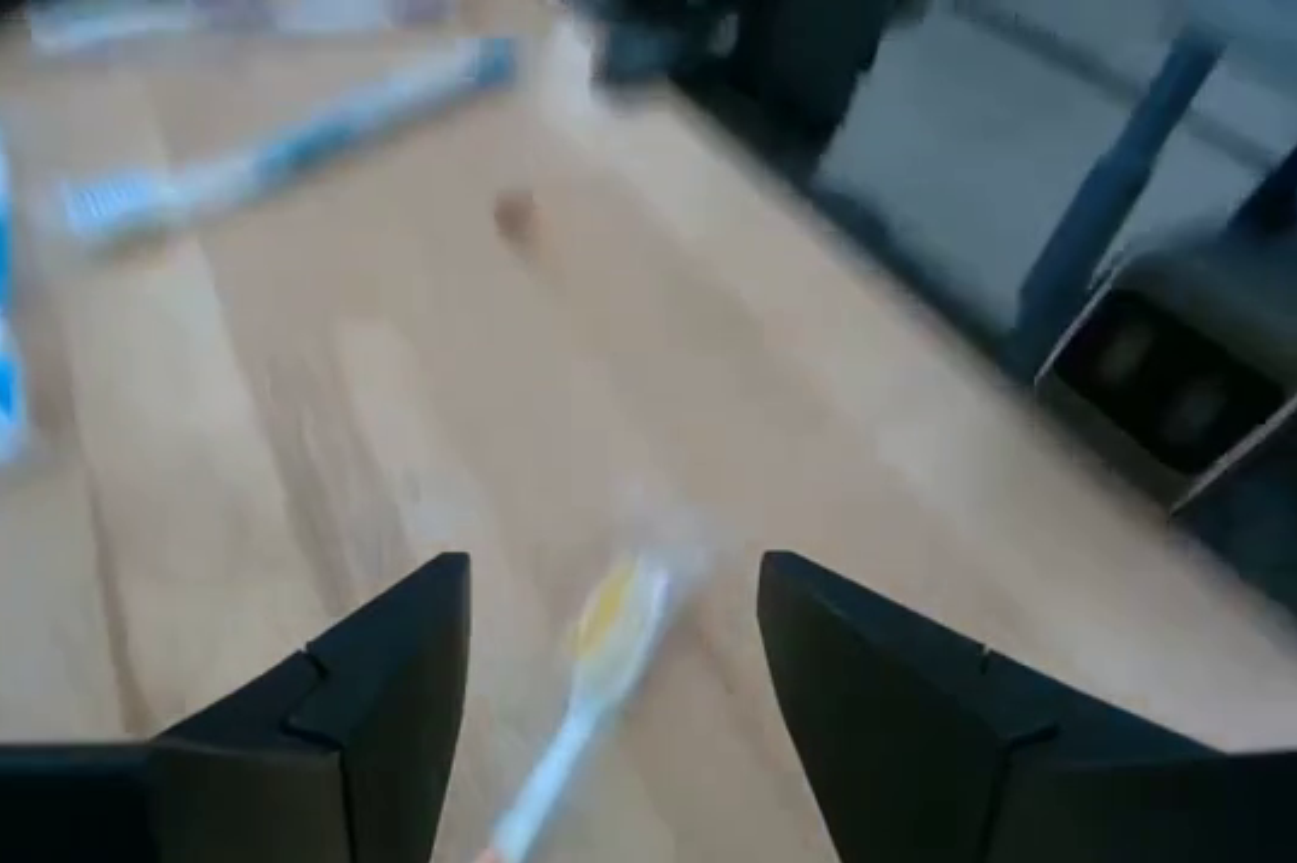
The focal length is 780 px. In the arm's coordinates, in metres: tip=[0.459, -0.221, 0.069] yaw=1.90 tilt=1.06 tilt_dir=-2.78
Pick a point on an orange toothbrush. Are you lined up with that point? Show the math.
Orange toothbrush: pixel (577, 688)
Where the gripper would land if lowered vertically: (606, 750)
Gap right in the picture: about -0.006 m
Gap up in the picture: about 0.014 m
Picture right, in the arm's axes = (cos(yaw), sin(yaw)) = (cos(1.90), sin(1.90)) = (-0.323, 0.946)
Picture up, in the arm's axes = (-sin(yaw), cos(yaw)) = (-0.946, -0.323)
Move = gap right * picture right + gap up * picture up = -0.006 * (-0.323, 0.946) + 0.014 * (-0.946, -0.323) = (-0.011, -0.010) m
New position = tip + move = (0.459, -0.221) + (-0.011, -0.010) = (0.448, -0.231) m
Length of the move = sqrt((-0.011)^2 + (-0.010)^2) = 0.015 m
Lined up (within 0.02 m)? 0.015 < 0.02, so yes
